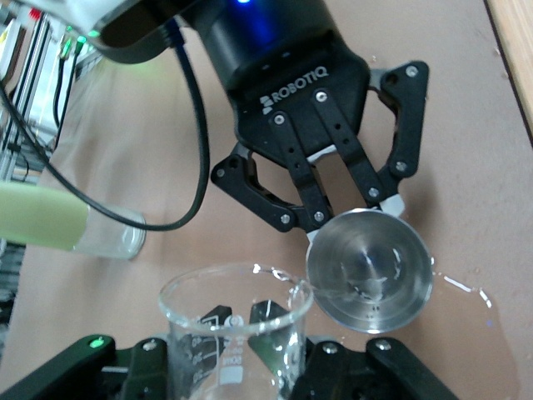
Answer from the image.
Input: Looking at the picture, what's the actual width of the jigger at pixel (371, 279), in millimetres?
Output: 48 millimetres
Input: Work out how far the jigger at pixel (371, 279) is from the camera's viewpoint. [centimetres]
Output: 13.5 centimetres
